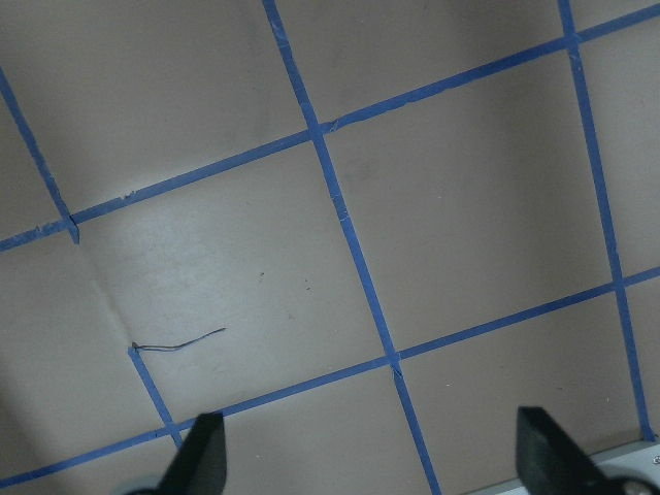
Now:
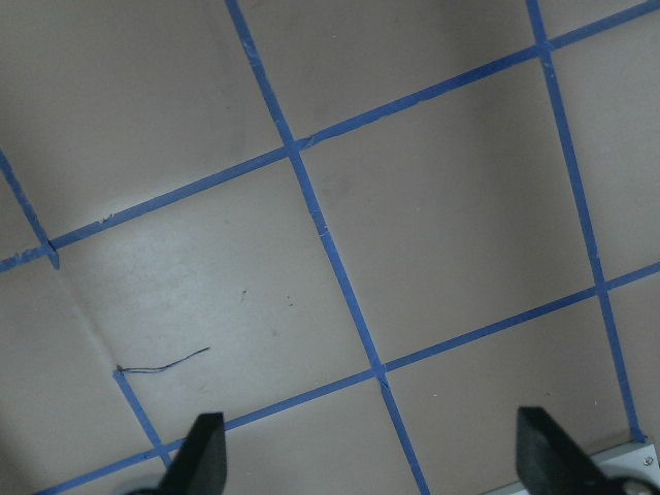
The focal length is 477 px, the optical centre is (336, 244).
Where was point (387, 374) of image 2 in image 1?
[400, 362]
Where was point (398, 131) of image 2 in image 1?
[423, 118]
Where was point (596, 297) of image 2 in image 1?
[613, 293]
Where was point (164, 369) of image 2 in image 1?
[179, 348]
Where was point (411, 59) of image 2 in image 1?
[439, 46]
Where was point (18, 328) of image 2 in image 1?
[36, 301]
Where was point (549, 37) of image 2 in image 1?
[577, 29]
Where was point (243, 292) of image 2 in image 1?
[261, 274]
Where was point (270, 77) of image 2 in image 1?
[297, 59]
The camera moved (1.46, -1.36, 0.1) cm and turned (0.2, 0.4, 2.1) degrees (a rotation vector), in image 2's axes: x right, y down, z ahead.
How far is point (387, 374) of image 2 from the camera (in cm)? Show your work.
Match in image 1: (400, 362)
Lens distortion: small
Without the rotation = (400, 362) rotated by (-0.2, -0.4, -2.1) degrees = (401, 361)
Parallax in x = 401 - 387 = 14 px
Pixels from centre = 401 - 336 = 65 px
Depth = (focal length * move right - pixels from centre * move ahead) / parallax = (477 * 1.46 - 65 * 0.1) / 14 = (696.42 - 6.5) / 14 = 689.92 / 14 = 49.3 cm
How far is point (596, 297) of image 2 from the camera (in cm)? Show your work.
Match in image 1: (613, 293)
Lens distortion: small
Without the rotation = (613, 293) rotated by (-0.2, -0.4, -2.1) degrees = (610, 284)
Parallax in x = 610 - 596 = 14 px
Pixels from centre = 610 - 336 = 274 px
Depth = (focal length * move right - pixels from centre * move ahead) / parallax = (477 * 1.46 - 274 * 0.1) / 14 = (696.42 - 27.4) / 14 = 669.02 / 14 = 47.8 cm
